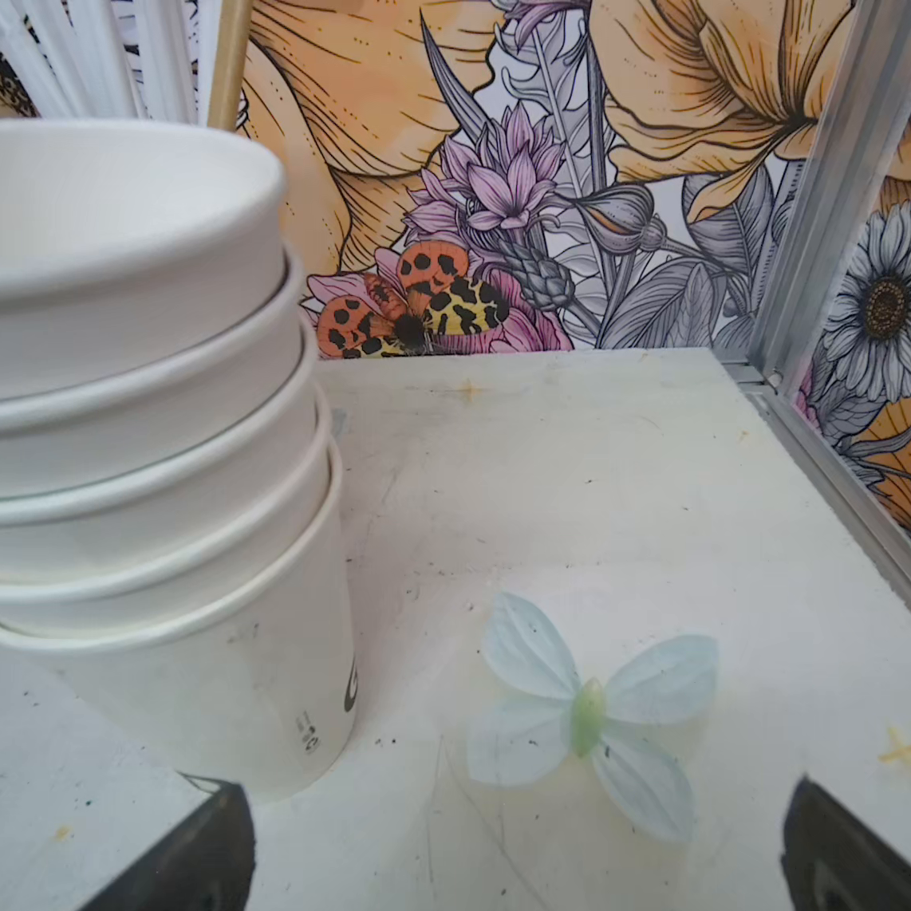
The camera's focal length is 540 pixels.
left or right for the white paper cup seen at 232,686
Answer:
Left for the white paper cup seen at 232,686.
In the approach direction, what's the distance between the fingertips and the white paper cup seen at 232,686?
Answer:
Something like 4.3 cm.
